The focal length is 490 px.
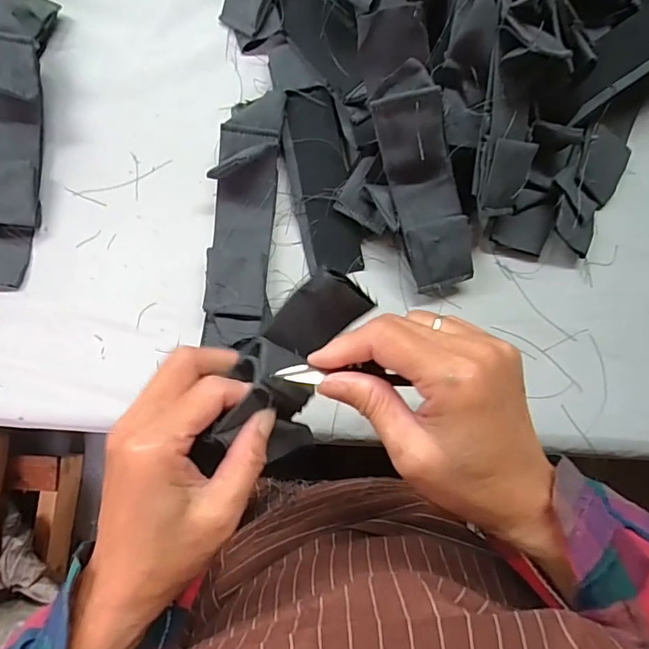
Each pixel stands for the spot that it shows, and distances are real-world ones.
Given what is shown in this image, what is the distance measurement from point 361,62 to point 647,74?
0.220 m

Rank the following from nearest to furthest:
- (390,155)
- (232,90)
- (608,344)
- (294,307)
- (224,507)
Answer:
(224,507) < (294,307) < (390,155) < (608,344) < (232,90)

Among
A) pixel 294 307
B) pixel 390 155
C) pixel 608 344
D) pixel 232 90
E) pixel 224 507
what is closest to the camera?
pixel 224 507

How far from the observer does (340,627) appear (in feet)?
0.619

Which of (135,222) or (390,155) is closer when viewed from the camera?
(390,155)

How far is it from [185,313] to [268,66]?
227mm

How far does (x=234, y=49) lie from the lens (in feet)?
1.398

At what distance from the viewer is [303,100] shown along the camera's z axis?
1.295 feet

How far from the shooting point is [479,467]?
0.208 meters

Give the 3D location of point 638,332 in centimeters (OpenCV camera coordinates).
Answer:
(24.5, 0.6, 38.0)

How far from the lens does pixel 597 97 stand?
36.7 cm

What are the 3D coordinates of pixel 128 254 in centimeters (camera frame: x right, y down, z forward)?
(-16.1, -5.8, 40.0)

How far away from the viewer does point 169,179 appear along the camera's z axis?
40.9 cm

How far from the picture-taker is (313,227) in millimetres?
394

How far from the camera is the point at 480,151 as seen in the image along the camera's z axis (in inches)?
13.10

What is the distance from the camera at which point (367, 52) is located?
1.059 ft

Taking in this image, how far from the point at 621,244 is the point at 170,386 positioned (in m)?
0.365

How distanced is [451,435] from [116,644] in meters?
0.178

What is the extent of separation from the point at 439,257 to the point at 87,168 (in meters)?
0.302

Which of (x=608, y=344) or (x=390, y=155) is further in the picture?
(x=608, y=344)

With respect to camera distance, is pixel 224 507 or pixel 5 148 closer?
pixel 224 507

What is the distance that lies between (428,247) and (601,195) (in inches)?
6.25

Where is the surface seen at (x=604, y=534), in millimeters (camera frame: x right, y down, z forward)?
(130, 97, 225)
